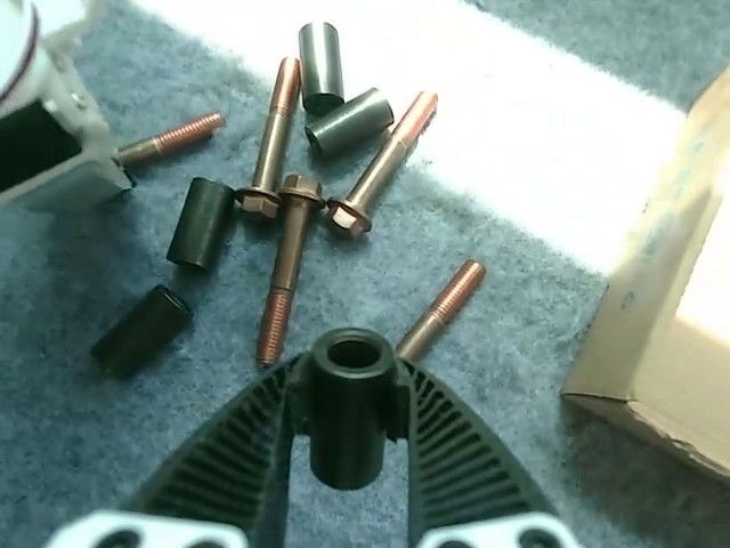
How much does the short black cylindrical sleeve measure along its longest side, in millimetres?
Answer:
38
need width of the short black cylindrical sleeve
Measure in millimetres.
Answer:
18
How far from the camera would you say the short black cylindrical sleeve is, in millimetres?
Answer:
115
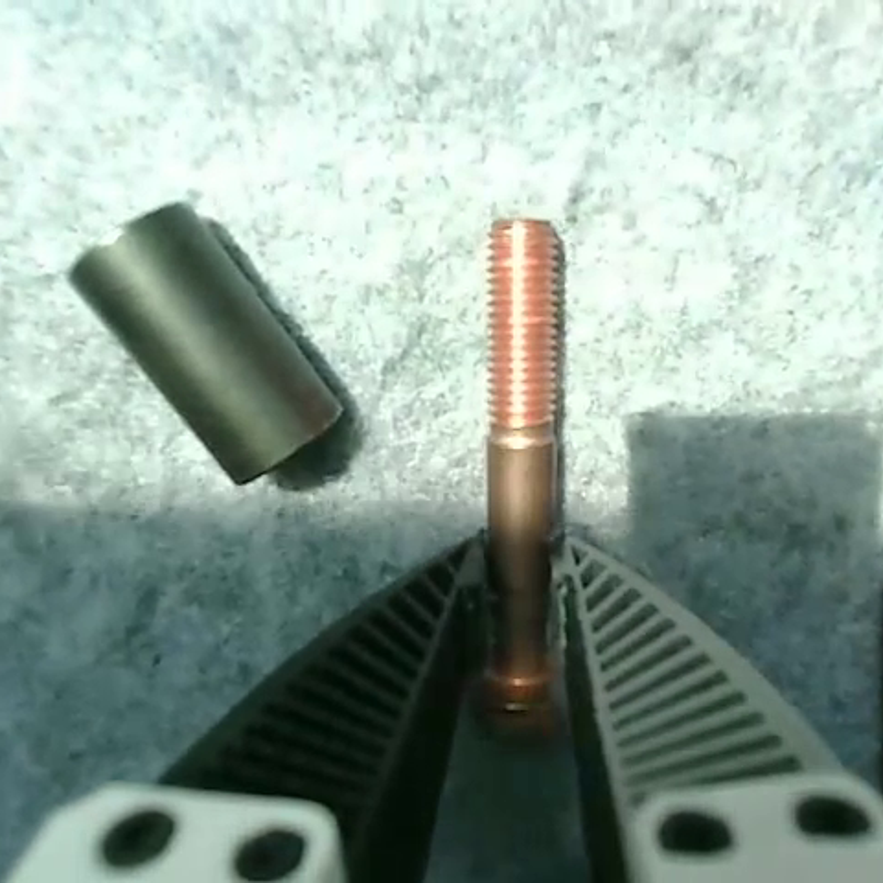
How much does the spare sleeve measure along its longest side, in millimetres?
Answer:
34
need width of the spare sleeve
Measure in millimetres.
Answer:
18
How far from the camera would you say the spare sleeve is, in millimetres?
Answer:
106
